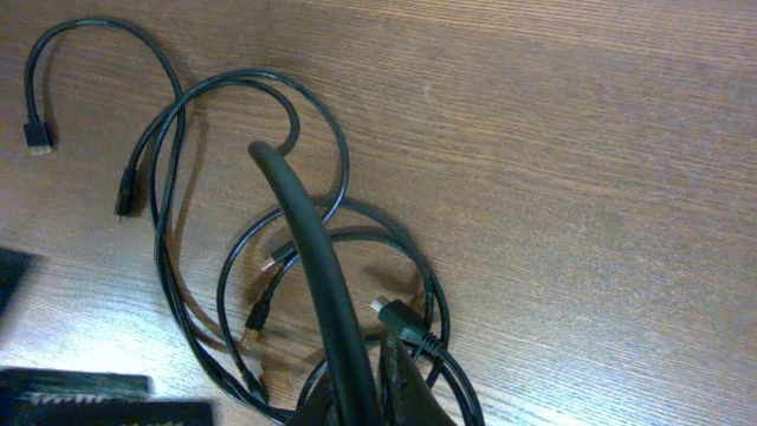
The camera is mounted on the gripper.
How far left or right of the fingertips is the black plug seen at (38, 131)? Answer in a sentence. The left-right offset of the black plug seen at (38, 131) with respect to the end effector is 29.1 cm to the left.
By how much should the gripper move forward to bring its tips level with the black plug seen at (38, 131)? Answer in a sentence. The remaining forward travel before the fingers are even with the black plug seen at (38, 131) is 25.1 cm.
